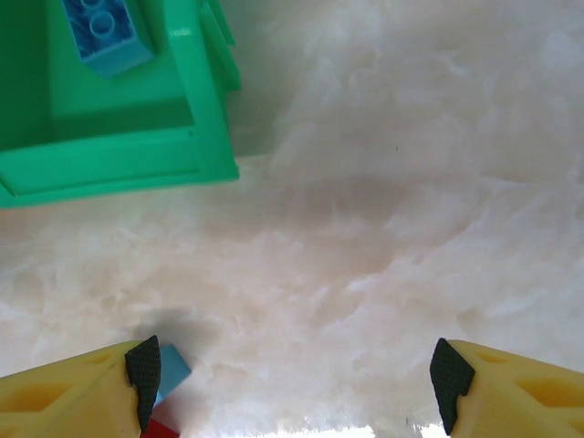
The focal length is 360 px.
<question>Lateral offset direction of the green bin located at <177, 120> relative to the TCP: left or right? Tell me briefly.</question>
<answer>Confirmed: left.</answer>
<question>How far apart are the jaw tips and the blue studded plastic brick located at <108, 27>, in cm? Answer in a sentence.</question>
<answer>The fingertips are 18.6 cm from the blue studded plastic brick located at <108, 27>.</answer>
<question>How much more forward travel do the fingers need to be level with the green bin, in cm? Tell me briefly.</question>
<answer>12.8 cm from the fingertips.</answer>
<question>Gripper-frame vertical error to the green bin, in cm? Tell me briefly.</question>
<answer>Nudge it 3.8 cm up.</answer>
